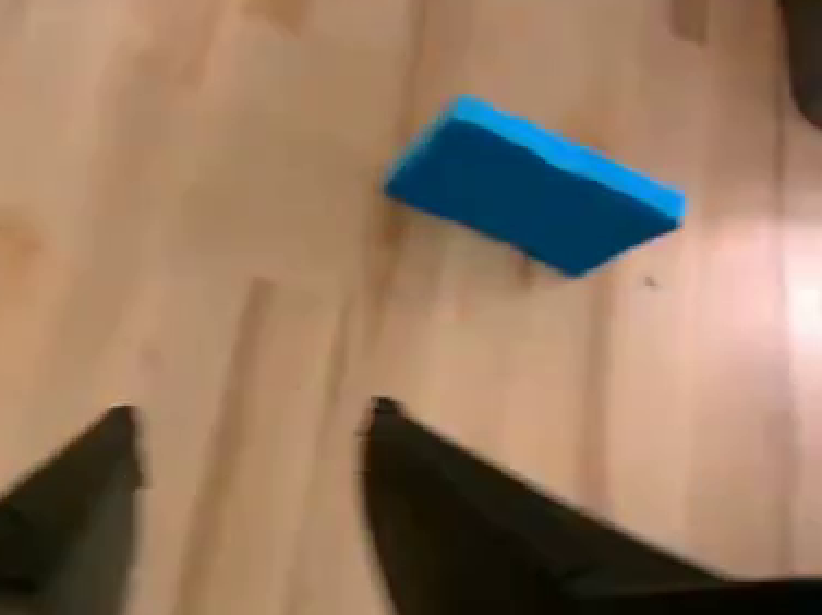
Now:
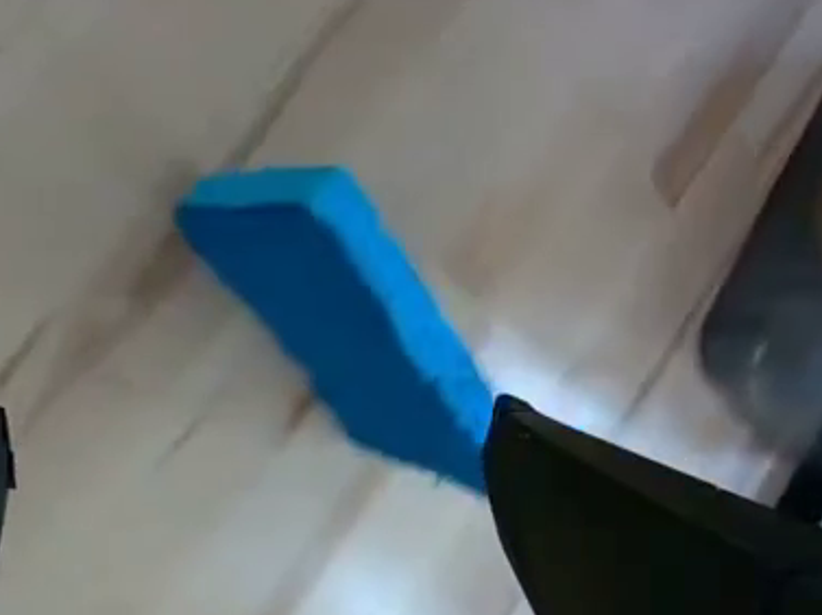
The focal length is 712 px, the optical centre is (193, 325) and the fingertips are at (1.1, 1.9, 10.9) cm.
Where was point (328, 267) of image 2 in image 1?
[494, 151]
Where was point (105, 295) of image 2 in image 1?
[374, 248]
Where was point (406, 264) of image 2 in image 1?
[541, 130]
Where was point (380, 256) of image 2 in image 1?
[522, 130]
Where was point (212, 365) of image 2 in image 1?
[453, 268]
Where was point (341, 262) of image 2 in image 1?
[500, 142]
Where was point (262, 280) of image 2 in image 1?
[456, 192]
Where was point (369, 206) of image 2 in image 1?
[493, 102]
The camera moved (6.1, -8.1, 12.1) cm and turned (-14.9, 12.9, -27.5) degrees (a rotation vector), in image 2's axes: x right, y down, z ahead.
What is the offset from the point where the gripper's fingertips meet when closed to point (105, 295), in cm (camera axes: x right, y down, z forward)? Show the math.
Match in image 1: (374, 248)
Lens distortion: small
Without the rotation = (374, 248) rotated by (14.9, -12.9, 27.5) degrees = (279, 122)
Disparity in x = 279 - 105 = 174 px
Pixels from centre = 279 - 193 = 86 px
Depth = (focal length * move right - pixels from centre * move ahead) / disparity = (712 * 6.1 - 86 * 12.1) / 174 = (4343.2 - 1040.6) / 174 = 3302.6 / 174 = 19.0 cm
Right of the camera = (x - centre x) * depth / focal length = (105 - 193) * 19.0 / 712 = -2.3 cm
Down from the camera = (y - centre y) * depth / focal length = (295 - 325) * 19.0 / 712 = -0.8 cm
From the fingertips = (right, down, depth) - fingertips = (-2.3, -0.8, 19.0) - (1.1, 1.9, 10.9) = (-3.4, -2.7, 8.1) cm
Between the fingers? no
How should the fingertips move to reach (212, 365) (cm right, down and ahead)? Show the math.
Match in image 1: (453, 268)
Lens distortion: small
Without the rotation = (453, 268) rotated by (14.9, -12.9, 27.5) degrees = (333, 178)
Disparity in y = 178 - 365 = -187 px
Pixels from centre = 178 - 325 = -147 px
Depth = (focal length * move down - pixels from centre * move ahead) / disparity = (712 * (-8.1) - (-147) * 12.1) / (-187) = (-5767.2 - (-1778.7)) / (-187) = -3988.5 / (-187) = 21.3 cm
Right of the camera = (x - centre x) * depth / focal length = (212 - 193) * 21.3 / 712 = 0.6 cm
Down from the camera = (y - centre y) * depth / focal length = (365 - 325) * 21.3 / 712 = 1.2 cm
From the fingertips = (right, down, depth) - fingertips = (0.6, 1.2, 21.3) - (1.1, 1.9, 10.9) = (-0.5, -0.7, 10.4) cm
Between the fingers? no
